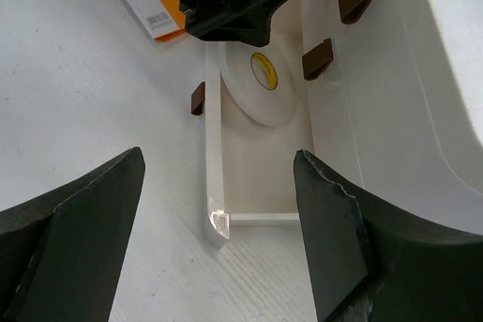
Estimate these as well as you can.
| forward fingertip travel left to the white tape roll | 18.7cm |
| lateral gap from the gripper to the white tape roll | right by 2.9cm |
